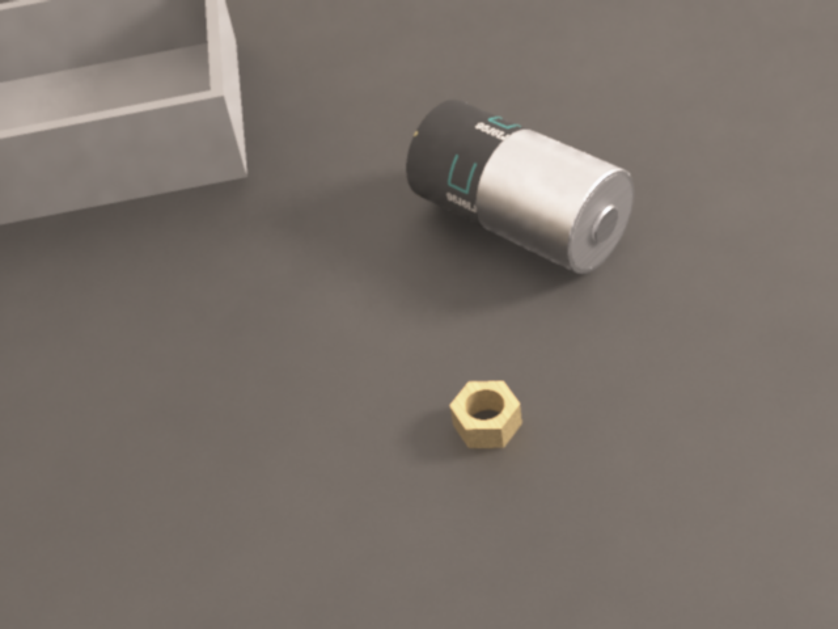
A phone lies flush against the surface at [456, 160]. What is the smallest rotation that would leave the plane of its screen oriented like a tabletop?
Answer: 46 degrees.
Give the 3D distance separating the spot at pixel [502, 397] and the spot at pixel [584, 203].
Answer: 4.8 cm.
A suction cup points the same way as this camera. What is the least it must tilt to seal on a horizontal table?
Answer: 45 degrees.
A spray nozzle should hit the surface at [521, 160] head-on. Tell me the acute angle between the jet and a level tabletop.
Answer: 73 degrees.
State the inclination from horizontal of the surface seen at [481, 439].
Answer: 90 degrees.
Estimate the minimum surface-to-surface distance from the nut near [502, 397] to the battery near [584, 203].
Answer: 3.5 cm.
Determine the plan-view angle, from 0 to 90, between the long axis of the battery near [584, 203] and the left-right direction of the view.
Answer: 42 degrees.
